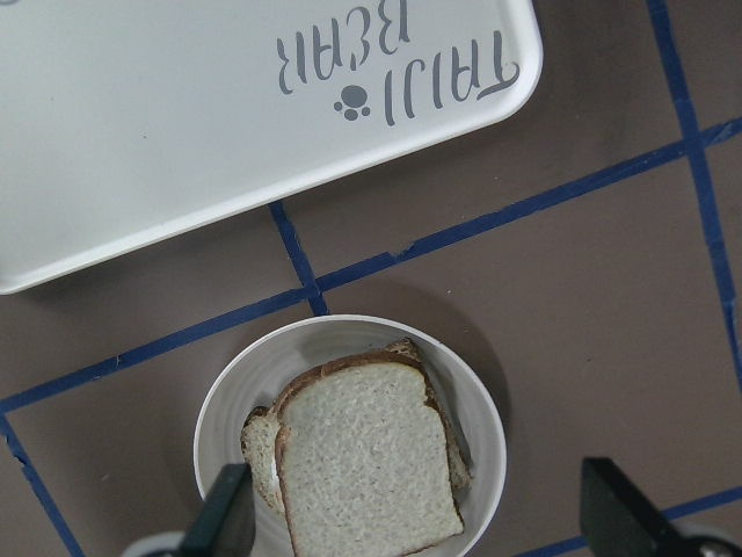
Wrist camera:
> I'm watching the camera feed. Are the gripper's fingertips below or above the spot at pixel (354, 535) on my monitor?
above
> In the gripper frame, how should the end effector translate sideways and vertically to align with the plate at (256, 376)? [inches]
3.4 in left, 1.0 in down
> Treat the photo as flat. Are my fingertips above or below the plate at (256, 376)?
below
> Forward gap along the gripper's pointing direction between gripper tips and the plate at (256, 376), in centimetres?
about 18.3 cm
